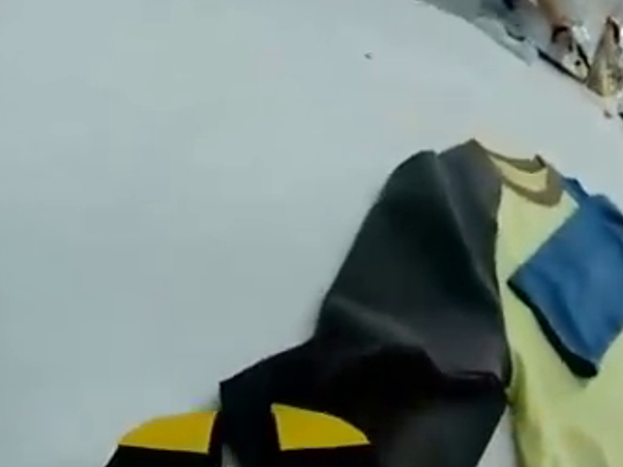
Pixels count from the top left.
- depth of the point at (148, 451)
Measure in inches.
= 3.0
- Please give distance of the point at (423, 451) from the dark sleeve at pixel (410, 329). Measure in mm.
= 51
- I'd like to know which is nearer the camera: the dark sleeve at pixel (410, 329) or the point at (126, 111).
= dark sleeve at pixel (410, 329)
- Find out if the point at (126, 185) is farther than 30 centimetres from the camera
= No.
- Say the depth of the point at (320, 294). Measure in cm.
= 17.5
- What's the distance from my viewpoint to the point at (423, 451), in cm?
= 12.8
